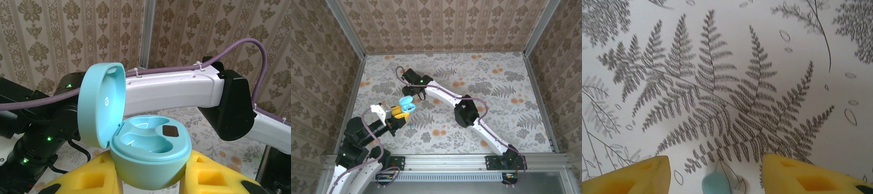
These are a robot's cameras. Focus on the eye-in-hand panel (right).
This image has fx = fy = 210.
Q: What is the Euclidean distance from the gripper fingertips to the teal bud @ (715,193)? Use a full sentence.
A: The teal bud @ (715,193) sits 0.03 m from the gripper's fingertips.
